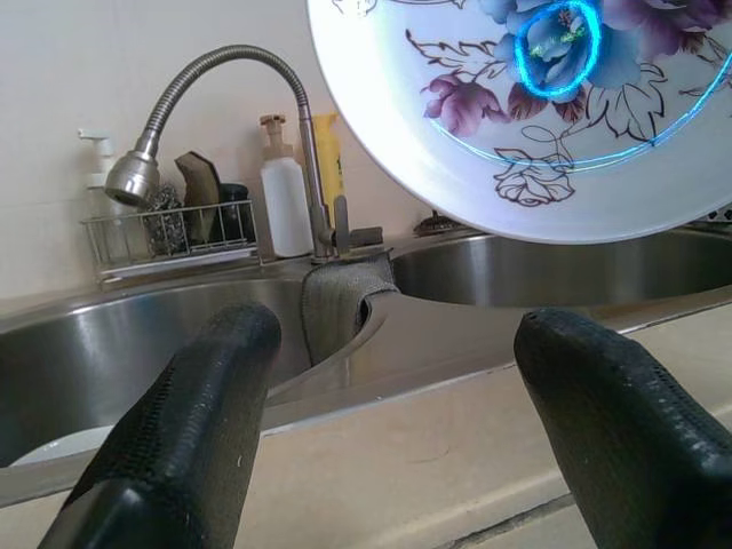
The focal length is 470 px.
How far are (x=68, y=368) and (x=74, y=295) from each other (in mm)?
106

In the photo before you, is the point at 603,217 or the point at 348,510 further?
the point at 603,217

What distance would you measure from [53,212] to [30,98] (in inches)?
5.42

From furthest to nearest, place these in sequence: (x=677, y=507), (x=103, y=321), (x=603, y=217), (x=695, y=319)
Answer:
(x=103, y=321)
(x=695, y=319)
(x=603, y=217)
(x=677, y=507)

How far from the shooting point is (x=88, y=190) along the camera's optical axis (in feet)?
1.878

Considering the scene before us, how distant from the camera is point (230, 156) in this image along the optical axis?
661 millimetres

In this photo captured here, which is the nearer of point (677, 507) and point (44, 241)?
point (677, 507)

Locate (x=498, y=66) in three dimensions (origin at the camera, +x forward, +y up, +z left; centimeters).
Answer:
(19.9, 8.9, -5.5)

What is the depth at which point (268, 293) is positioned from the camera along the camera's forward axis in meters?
0.570

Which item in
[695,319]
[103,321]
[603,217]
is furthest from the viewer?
[103,321]

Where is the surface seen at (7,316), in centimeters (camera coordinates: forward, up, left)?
(48.2, -4.5, 37.9)

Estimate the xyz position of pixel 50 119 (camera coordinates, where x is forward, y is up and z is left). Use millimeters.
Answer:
(574, 191, 398)

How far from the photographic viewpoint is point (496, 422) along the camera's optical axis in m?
0.184

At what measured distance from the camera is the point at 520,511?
0.145 meters

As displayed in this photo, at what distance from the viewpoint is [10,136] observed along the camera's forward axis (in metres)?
0.563

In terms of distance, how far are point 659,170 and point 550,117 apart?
0.047 meters

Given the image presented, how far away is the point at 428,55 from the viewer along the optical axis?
0.202 m

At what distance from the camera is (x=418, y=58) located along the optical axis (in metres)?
0.203

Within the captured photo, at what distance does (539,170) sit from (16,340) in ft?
1.659

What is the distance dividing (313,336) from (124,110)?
38.9 centimetres

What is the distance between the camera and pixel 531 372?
9.8cm

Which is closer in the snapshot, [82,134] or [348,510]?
[348,510]

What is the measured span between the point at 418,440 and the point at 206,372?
0.407 feet
